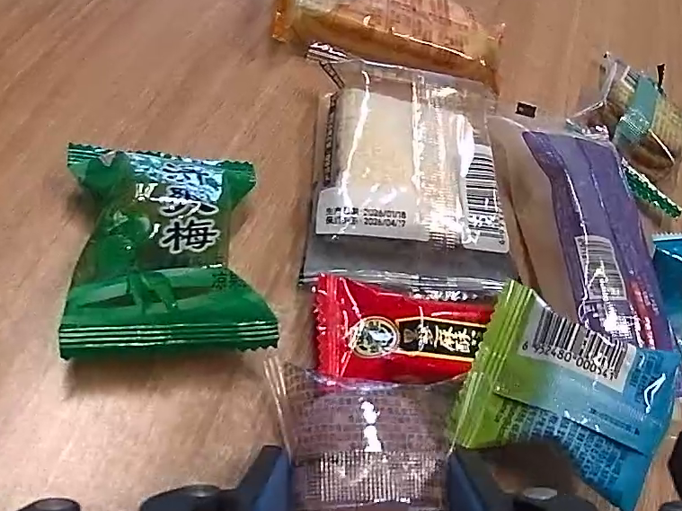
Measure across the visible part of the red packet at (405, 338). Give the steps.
Real span ≈ 4.6 cm
Endpoints: (315, 322), (476, 351)
Span in pixels = √((476 - 315)² + (351 - 322)²) = 164 px
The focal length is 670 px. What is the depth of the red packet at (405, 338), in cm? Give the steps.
Distance from the camera = focal length × real span / span in pixels = 670 × 4.6 / 164 = 18.8 cm
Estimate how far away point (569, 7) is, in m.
0.341
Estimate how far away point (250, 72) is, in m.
0.232
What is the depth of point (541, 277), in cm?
21.4
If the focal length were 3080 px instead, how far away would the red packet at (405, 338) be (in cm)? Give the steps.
Distance from the camera = focal length × real span / span in pixels = 3080 × 4.6 / 164 = 86.4 cm
